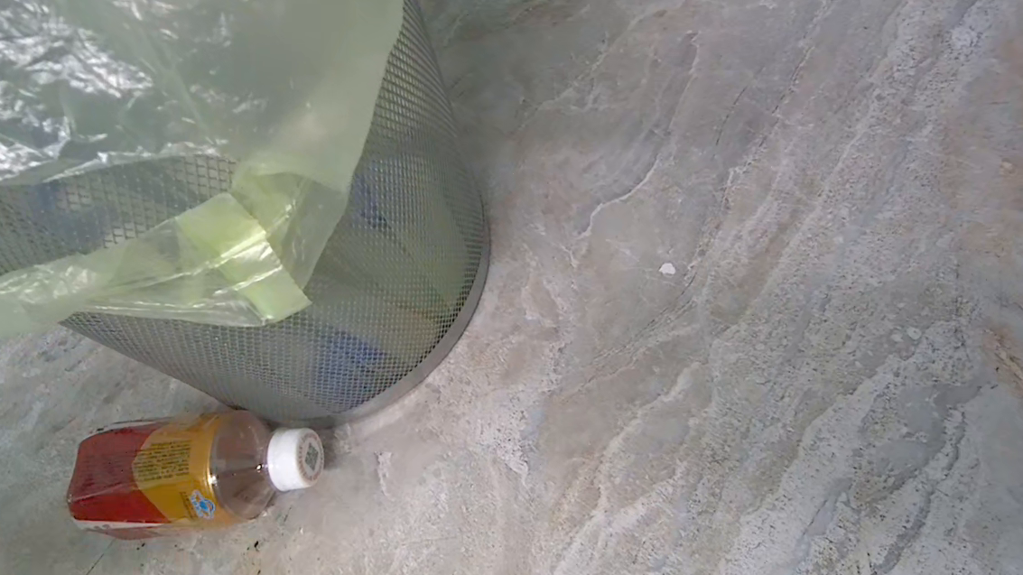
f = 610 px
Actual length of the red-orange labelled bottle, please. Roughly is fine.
~13 cm
